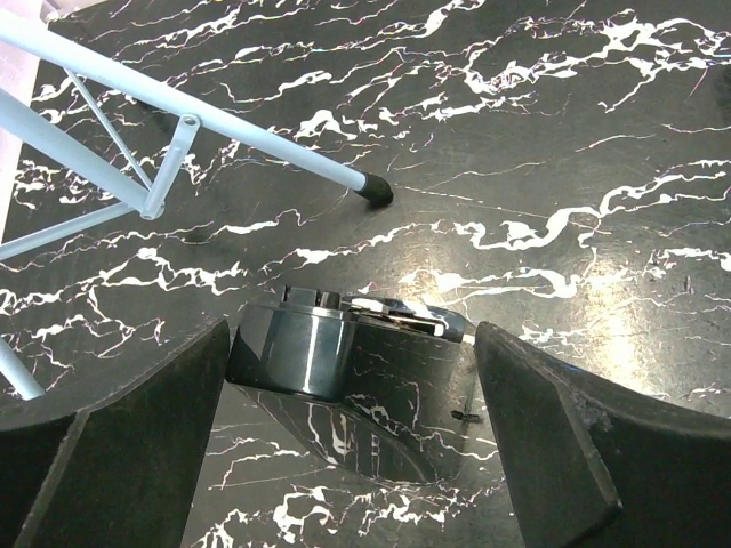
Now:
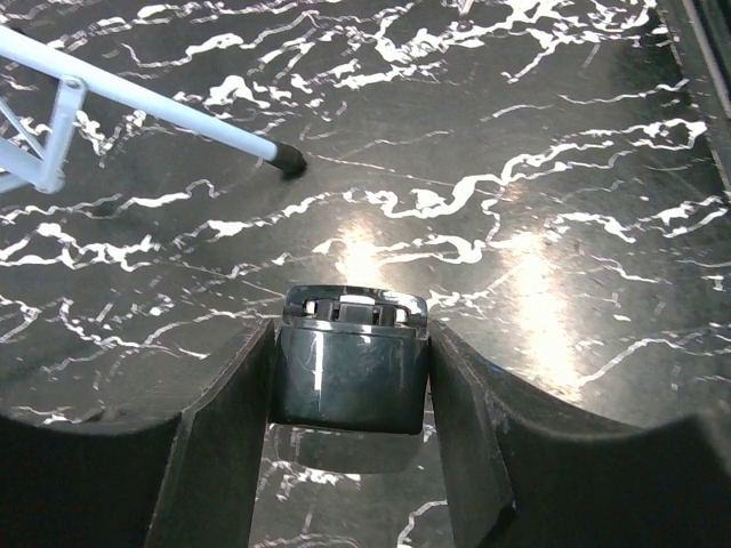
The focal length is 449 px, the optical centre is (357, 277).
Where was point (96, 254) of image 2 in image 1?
[188, 277]
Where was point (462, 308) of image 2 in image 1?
[556, 346]
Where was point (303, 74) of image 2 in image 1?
[390, 107]
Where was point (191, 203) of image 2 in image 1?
[279, 231]
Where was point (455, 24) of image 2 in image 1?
[546, 55]
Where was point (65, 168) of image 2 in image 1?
[167, 197]
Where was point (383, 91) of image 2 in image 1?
[470, 123]
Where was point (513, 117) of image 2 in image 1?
[611, 147]
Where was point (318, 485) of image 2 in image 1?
[399, 523]
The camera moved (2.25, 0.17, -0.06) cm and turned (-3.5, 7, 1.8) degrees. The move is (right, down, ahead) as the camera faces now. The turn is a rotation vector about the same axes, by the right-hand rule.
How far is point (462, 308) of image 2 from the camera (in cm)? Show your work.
Match in image 1: (556, 346)
Lens distortion: small
Corrected for the turn = (556, 346) rotated by (3.5, -7, -1.8) degrees = (494, 311)
Parallax in x = 494 - 462 = 32 px
Pixels from centre = 494 - 357 = 137 px
Depth = (focal length × move right - pixels from centre × move ahead) / parallax = (449 × 2.25 - 137 × (-0.06)) / 32 = (1010.25 - (-8.22)) / 32 = 1018.47 / 32 = 31.8 cm
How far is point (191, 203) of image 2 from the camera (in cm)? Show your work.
Match in image 1: (279, 231)
Lens distortion: small
Corrected for the turn = (279, 231) rotated by (3.5, -7, -1.8) degrees = (218, 205)
Parallax in x = 218 - 191 = 27 px
Pixels from centre = 218 - 357 = -139 px
Depth = (focal length × move right - pixels from centre × move ahead) / parallax = (449 × 2.25 - (-139) × (-0.06)) / 27 = (1010.25 - 8.34) / 27 = 1001.91 / 27 = 37.1 cm
